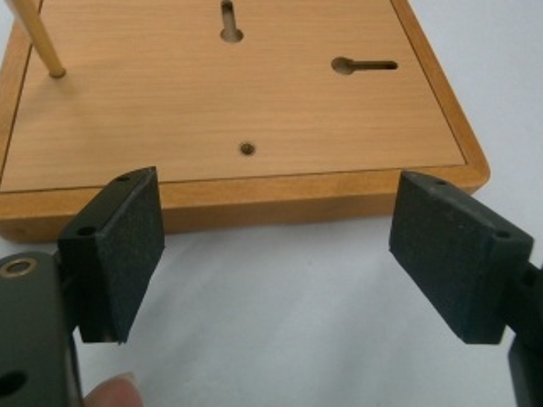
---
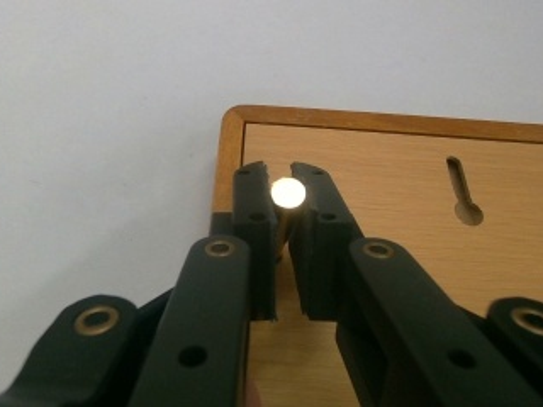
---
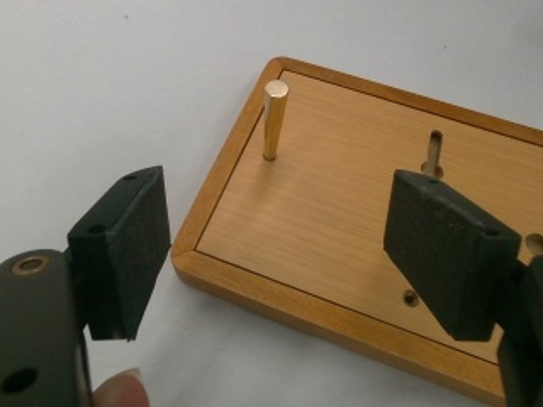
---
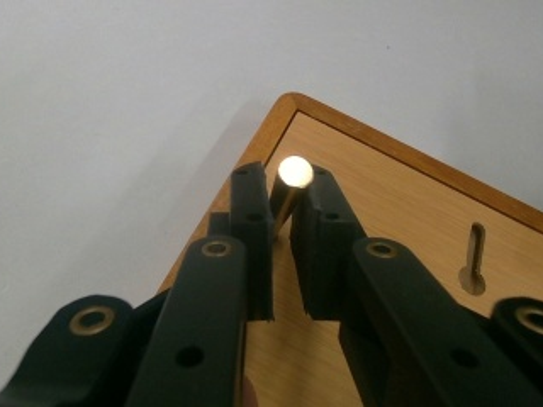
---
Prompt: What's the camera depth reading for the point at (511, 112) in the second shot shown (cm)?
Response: It's roughly 18.5 cm from the lens.

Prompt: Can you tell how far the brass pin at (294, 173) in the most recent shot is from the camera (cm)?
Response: It's about 9.6 cm away.

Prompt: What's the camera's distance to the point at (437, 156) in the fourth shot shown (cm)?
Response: The camera is 17.7 cm from the point at (437, 156) in the fourth shot shown.

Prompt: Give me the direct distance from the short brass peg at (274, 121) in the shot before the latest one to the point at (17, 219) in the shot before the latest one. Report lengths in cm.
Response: About 11.7 cm.

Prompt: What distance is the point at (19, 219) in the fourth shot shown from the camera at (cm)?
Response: Its depth is about 11.4 cm.

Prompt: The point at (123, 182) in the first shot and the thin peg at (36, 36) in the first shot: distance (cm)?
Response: Straight line: 7.0 cm.

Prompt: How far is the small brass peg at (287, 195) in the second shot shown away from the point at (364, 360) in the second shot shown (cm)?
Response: Around 4.3 cm.

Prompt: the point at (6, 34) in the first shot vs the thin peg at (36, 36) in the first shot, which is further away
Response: The point at (6, 34) in the first shot is the more distant one.

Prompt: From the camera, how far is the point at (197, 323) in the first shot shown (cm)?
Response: It's 11.3 cm away.

